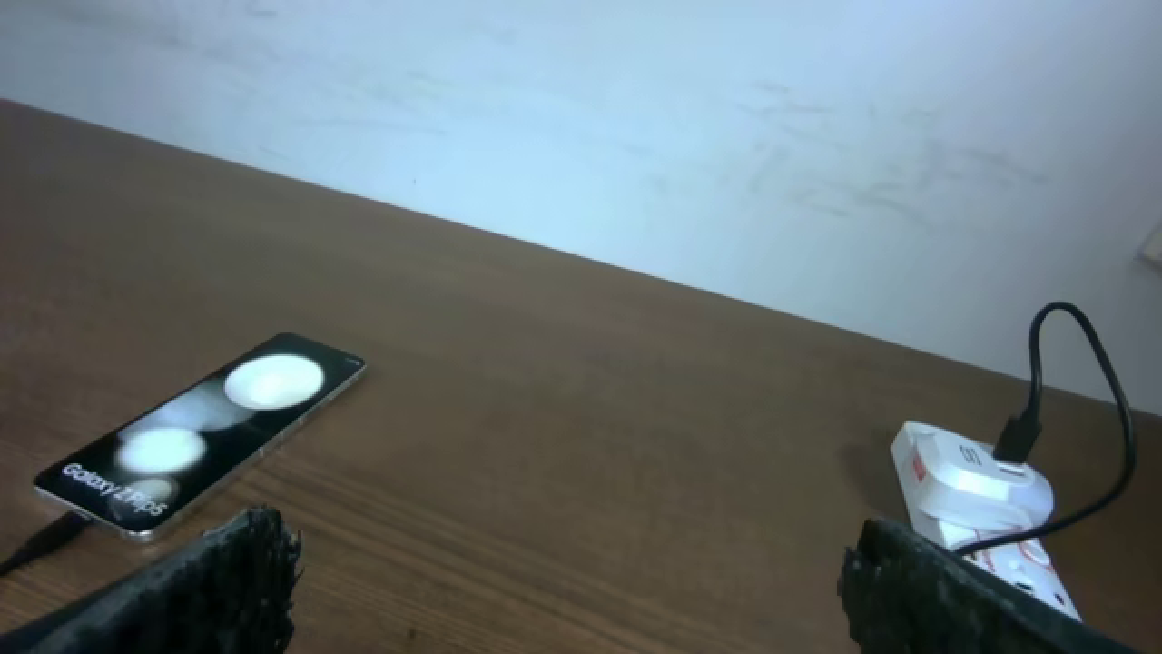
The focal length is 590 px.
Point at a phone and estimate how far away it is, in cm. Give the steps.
Position in the image: (135, 478)
Edge pixels: (82, 512), (352, 355)
Size in the image = √((352 - 82)² + (512 - 355)²) = 312 px
Real size ≈ 16.5 cm
Distance from the camera = focal length · real size / size in the image = 590 · 16.5 / 312 = 31.2 cm
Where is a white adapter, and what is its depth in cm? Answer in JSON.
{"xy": [977, 498], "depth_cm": 32.3}
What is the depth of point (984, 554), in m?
0.314
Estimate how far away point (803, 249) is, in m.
0.594
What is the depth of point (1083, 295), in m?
0.546
